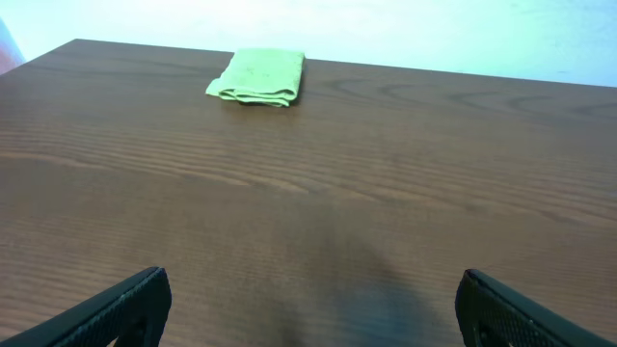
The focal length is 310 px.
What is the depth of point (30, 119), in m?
0.410
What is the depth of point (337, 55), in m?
0.600
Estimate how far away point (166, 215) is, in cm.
30.0
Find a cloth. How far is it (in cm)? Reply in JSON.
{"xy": [260, 77], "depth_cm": 46.2}
